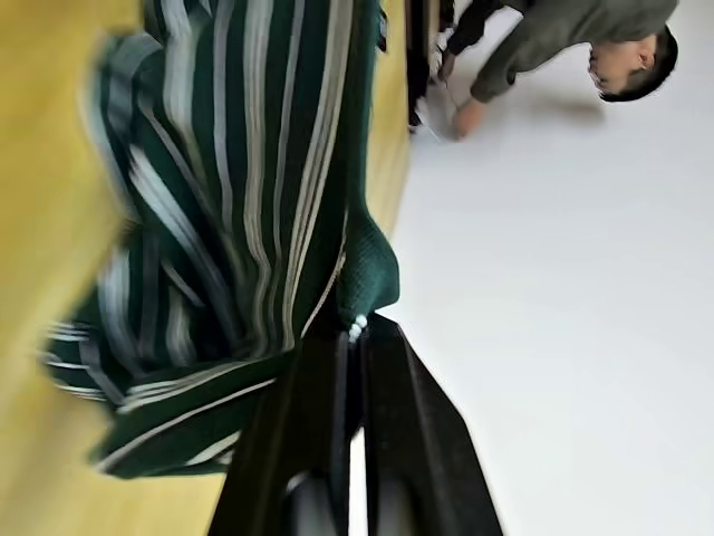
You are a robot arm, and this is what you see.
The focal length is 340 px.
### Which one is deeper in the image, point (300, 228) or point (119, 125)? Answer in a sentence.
It's point (119, 125).

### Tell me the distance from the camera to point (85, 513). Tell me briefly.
Somewhere near 216mm.

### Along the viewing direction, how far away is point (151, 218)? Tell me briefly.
Around 202mm.

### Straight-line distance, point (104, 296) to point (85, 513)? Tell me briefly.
Somewhere around 145mm.

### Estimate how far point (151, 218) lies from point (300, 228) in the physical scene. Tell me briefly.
approx 135mm

